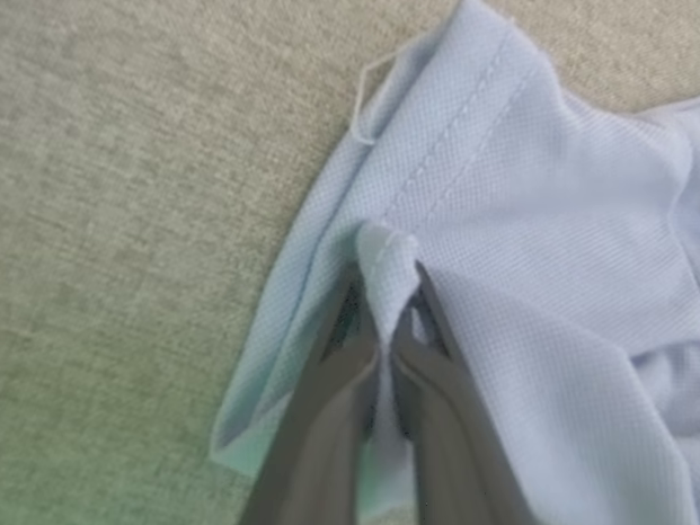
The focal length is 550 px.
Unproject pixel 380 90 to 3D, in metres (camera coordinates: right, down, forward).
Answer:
(0.006, -0.034, 0.105)

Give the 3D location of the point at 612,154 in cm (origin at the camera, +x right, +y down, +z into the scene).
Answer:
(5.6, -2.3, 11.3)

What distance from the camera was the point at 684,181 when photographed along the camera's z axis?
0.125m

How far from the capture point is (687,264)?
0.131 m

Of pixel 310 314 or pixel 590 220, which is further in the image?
pixel 590 220

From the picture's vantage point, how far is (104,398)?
91 millimetres

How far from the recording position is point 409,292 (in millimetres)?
91

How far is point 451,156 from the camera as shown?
103 millimetres

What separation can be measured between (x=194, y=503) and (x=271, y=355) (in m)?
0.028

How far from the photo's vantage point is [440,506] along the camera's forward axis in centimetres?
6.5

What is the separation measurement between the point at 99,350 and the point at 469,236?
7.1cm

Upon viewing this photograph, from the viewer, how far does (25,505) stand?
0.287 feet

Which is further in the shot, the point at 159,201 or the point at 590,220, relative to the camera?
the point at 590,220

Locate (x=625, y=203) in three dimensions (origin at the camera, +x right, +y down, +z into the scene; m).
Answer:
(0.063, -0.014, 0.122)

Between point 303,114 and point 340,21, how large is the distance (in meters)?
0.021

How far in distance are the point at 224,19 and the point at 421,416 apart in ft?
0.249

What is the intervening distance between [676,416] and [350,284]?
0.090m

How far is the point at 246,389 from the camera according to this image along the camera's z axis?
0.325 feet

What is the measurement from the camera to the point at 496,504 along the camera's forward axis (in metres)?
0.060

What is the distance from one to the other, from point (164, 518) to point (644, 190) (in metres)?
0.119
